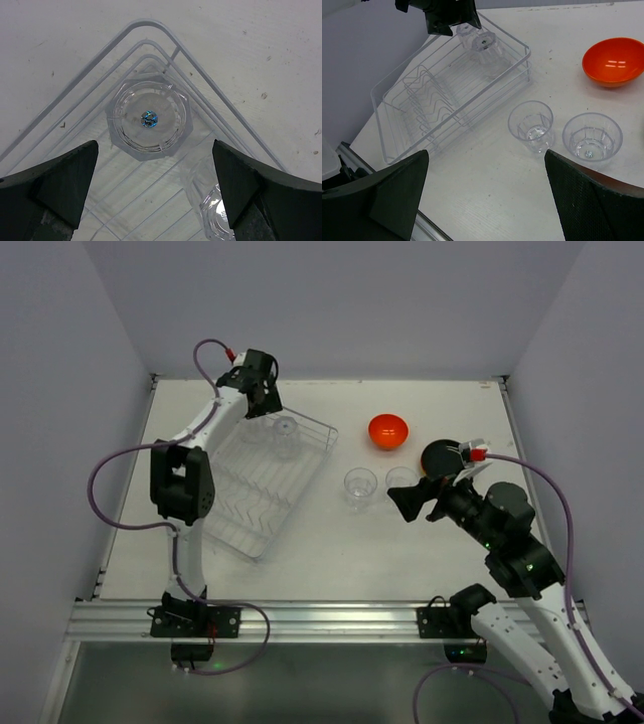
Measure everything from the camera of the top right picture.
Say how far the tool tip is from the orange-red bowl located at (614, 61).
~398 millimetres
